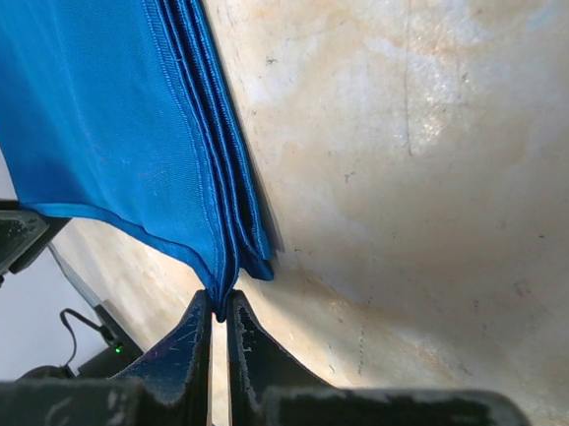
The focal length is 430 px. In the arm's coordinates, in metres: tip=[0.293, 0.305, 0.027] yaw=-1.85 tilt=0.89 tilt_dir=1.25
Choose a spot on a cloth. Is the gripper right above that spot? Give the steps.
Cloth: at (96, 73)
Going straight down, the gripper lands at: (248, 280)
Offset right in the image ≈ -0.088 m
Offset up in the image ≈ 0.046 m
Image right, in the arm's axes = (cos(yaw), sin(yaw)) = (cos(-1.85), sin(-1.85)) = (-0.276, -0.961)
Image up, in the arm's axes = (-sin(yaw), cos(yaw)) = (0.961, -0.276)
Move = offset right × image right + offset up × image up = -0.088 × (-0.276, -0.961) + 0.046 × (0.961, -0.276) = (0.068, 0.072) m
New position = tip + move = (0.293, 0.305) + (0.068, 0.072) = (0.361, 0.377) m
Length of the move = √(0.068² + 0.072²) = 0.099 m
Lined up (within 0.02 m)? 0.099 ≥ 0.02, so no
